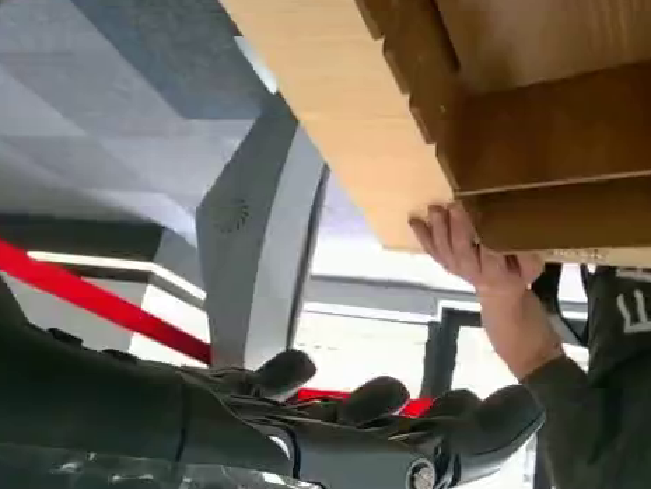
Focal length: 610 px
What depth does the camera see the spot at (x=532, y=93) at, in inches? 10.8
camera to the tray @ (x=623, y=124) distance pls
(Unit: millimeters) 241
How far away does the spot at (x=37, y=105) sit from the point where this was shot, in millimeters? 2297
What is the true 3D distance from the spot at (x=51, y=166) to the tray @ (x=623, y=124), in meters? 2.952
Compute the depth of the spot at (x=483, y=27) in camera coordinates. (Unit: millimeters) 257
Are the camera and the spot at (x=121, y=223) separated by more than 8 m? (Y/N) N
